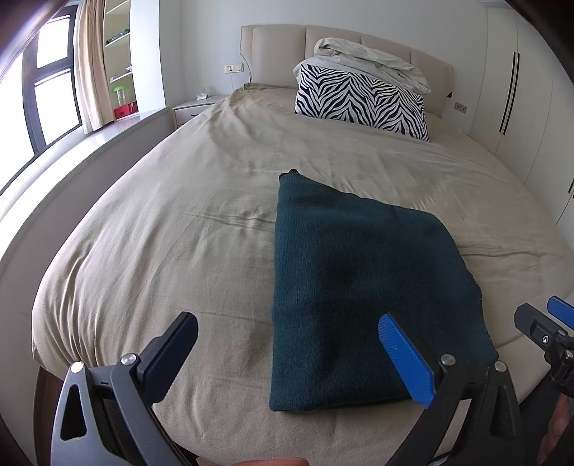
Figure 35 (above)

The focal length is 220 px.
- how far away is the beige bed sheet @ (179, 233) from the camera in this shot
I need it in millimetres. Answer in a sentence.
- The distance from the camera to the beige bed sheet @ (179, 233) comes out to 278 millimeters.
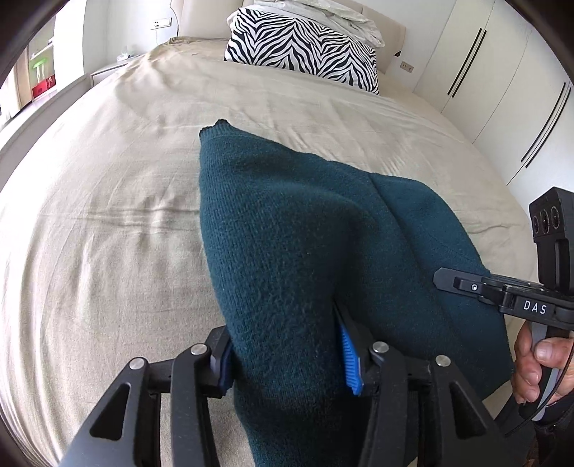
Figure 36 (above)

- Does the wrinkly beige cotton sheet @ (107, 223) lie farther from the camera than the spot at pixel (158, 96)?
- no
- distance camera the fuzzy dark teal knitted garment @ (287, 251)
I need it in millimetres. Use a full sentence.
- Measured from the camera, the fuzzy dark teal knitted garment @ (287, 251) is 111 millimeters away.
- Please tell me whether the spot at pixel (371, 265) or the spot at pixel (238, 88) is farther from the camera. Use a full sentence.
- Depth comparison of the spot at pixel (371, 265) and the spot at pixel (238, 88): the farther is the spot at pixel (238, 88).
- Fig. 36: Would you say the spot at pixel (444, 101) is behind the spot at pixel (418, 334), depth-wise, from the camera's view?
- yes
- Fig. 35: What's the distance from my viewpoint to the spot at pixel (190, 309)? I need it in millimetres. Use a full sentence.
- Relative to the camera, the spot at pixel (190, 309) sits at a depth of 212 millimeters.
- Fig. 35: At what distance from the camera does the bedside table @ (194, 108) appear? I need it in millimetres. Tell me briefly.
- The bedside table @ (194, 108) is at a depth of 1381 millimeters.
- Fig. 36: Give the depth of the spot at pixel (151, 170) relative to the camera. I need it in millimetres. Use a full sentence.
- The distance between the lens and the spot at pixel (151, 170) is 186 millimeters.
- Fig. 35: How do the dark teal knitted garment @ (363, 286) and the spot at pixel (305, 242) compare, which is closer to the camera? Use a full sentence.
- Between the dark teal knitted garment @ (363, 286) and the spot at pixel (305, 242), the one closer to the camera is the dark teal knitted garment @ (363, 286).
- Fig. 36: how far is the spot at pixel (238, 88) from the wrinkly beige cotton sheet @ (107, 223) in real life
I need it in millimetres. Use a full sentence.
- Measured point to point, the wrinkly beige cotton sheet @ (107, 223) and the spot at pixel (238, 88) are 376 millimeters apart.
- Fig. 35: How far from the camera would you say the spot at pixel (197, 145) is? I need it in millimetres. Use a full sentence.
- From the look of it, the spot at pixel (197, 145) is 489 millimeters from the camera.
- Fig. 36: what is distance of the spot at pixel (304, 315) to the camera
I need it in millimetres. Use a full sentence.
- The camera depth at the spot at pixel (304, 315) is 96 millimeters.
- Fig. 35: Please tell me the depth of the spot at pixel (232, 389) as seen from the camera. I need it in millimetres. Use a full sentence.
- Measured from the camera, the spot at pixel (232, 389) is 164 millimeters away.
